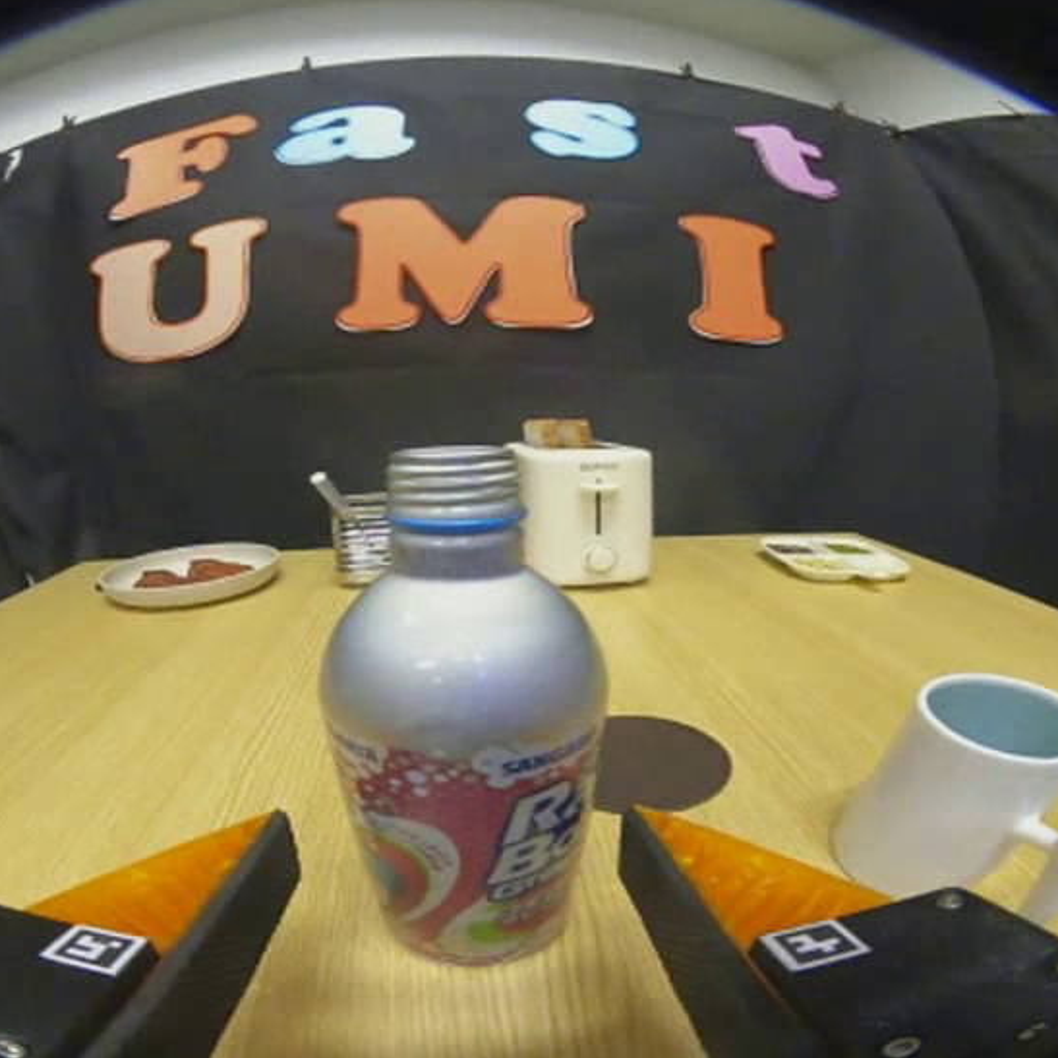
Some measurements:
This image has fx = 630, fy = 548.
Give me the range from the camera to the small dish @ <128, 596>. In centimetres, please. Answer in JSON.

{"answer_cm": 58.1}

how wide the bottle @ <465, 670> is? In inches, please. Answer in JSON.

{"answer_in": 2.5}

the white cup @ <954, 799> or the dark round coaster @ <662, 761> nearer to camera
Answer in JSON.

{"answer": "white cup"}

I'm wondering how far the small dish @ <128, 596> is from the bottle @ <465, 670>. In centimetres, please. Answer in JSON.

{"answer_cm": 55.4}

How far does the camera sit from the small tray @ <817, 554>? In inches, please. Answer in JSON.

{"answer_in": 25.3}

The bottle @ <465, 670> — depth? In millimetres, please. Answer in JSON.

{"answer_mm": 128}

